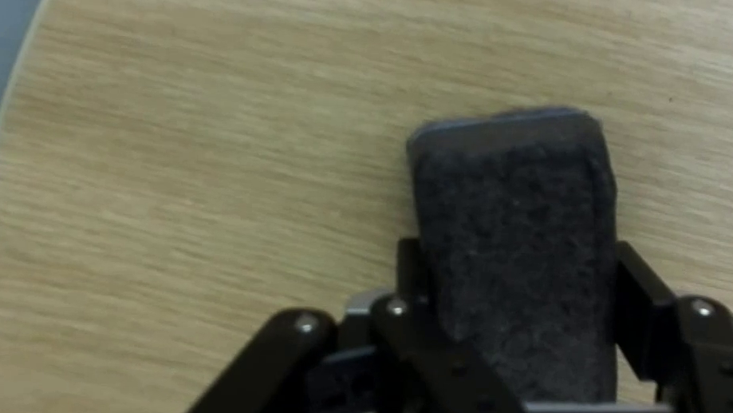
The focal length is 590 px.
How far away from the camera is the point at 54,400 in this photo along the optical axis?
214mm

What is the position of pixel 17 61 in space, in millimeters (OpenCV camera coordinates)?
(-98, -41, 172)

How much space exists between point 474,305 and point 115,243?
115mm

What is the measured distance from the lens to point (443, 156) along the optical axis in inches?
5.56

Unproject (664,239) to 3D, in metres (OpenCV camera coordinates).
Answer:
(0.086, 0.009, 0.164)

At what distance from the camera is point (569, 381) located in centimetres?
15.4

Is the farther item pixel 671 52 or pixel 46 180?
pixel 46 180

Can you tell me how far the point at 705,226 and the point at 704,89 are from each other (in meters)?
0.039

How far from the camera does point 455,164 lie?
5.54 inches

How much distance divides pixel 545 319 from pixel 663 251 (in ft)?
0.150

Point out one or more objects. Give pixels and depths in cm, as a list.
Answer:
- eraser [515,240]: 14.5 cm

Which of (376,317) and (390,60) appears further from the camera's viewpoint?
(390,60)

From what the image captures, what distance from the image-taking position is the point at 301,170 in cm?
17.3

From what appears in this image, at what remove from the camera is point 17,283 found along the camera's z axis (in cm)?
19.9

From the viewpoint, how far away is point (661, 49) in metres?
0.147

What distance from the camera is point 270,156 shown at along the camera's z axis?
0.173 metres

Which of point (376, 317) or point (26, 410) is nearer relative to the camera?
point (376, 317)

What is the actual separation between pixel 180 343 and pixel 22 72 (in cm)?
9.5
